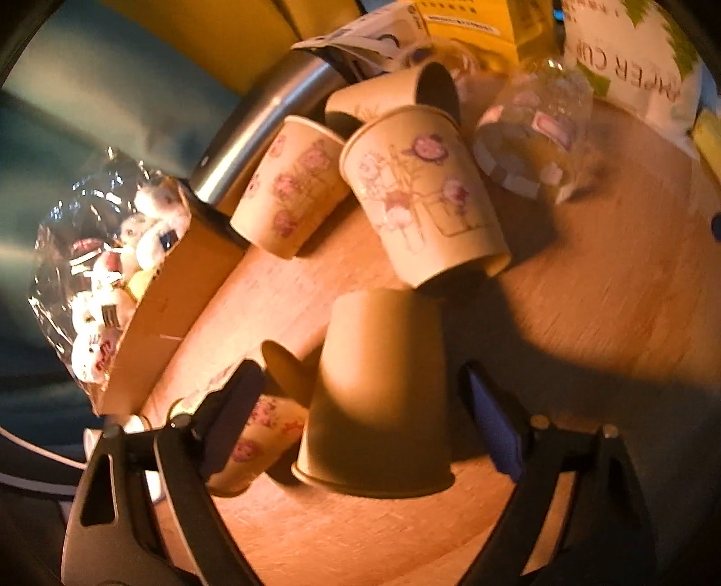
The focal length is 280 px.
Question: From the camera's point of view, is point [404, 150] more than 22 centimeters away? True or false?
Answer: False

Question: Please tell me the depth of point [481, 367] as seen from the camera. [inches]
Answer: Maybe 4.1 inches.

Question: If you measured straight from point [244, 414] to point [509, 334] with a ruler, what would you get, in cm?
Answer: Just about 13.2 centimeters.

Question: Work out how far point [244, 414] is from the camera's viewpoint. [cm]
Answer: Close to 9.4 centimeters.

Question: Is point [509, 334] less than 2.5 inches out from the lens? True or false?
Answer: False

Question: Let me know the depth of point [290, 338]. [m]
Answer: 0.183 meters, roughly.

